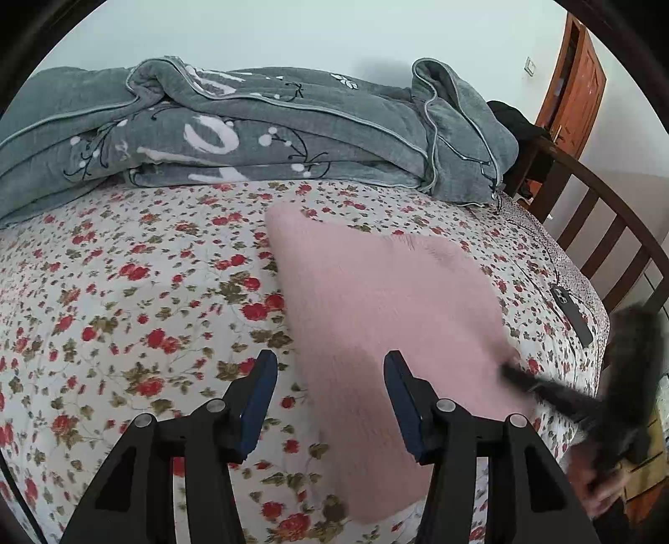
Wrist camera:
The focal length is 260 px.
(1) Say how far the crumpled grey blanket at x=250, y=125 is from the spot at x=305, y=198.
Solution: 16.4 cm
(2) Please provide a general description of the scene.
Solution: The photograph shows a bed with a floral covering, on which a plain cloth is laid out and a thick patterned blanket is bunched up. Black gripper fingers extend from the bottom edge, and a hand at the right holds another black device. A slatted wooden bed frame, a pale wall and a wooden door are visible in the background.
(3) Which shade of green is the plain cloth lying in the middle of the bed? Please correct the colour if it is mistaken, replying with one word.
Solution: Pink
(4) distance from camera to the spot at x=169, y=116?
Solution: 28.0 cm
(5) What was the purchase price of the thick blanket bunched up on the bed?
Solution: The photograph cannot show its price.
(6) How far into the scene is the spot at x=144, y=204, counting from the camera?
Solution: 30.6 cm
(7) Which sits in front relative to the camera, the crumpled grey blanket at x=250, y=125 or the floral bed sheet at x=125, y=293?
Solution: the floral bed sheet
